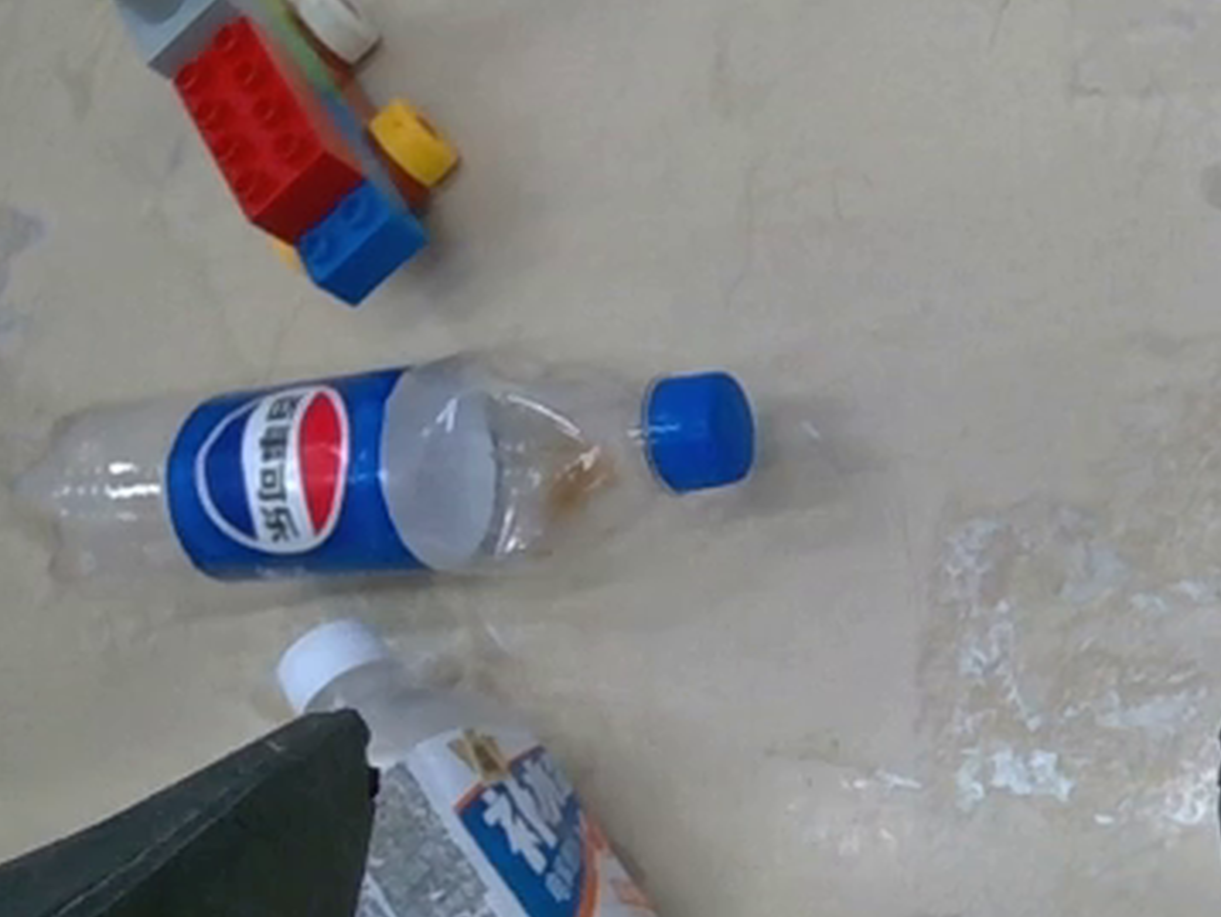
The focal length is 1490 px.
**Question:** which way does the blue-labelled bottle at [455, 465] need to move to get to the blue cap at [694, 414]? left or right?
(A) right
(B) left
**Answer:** A

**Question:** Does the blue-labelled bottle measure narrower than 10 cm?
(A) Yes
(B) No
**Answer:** A

